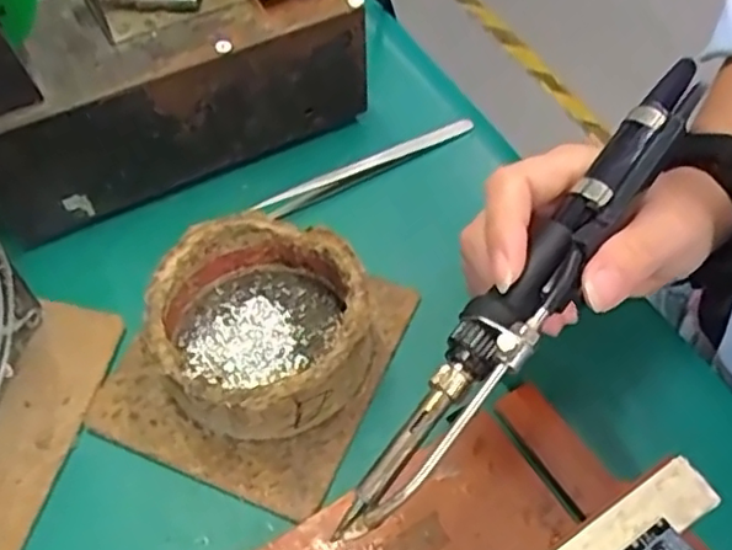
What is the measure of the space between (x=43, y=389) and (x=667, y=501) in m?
0.238

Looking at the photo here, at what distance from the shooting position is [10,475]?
0.283 m

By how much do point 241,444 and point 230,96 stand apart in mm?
153

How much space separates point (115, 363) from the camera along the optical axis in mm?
311

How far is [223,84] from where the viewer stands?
0.330 metres

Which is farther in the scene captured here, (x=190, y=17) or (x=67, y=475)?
(x=190, y=17)

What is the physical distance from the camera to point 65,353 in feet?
1.027

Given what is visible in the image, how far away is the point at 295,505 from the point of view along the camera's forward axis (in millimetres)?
275

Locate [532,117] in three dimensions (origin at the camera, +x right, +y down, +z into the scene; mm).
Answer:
(401, -380, 1803)

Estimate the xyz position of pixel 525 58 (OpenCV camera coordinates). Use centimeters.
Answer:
(32.1, -43.5, 150.4)

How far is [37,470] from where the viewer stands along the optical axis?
28.4 cm

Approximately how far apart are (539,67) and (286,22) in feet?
4.126

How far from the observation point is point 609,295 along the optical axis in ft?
0.798

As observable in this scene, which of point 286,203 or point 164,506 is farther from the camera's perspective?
point 286,203

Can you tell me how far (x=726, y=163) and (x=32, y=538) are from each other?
12.37 inches

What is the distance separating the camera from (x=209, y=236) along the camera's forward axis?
300mm

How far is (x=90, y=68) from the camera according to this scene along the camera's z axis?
31.8 cm

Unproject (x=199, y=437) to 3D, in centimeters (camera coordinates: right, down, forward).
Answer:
(-6.4, 6.3, 29.0)

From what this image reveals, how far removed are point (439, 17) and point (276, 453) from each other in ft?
5.511

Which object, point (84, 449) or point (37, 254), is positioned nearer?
point (84, 449)

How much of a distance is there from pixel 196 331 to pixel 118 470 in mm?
63
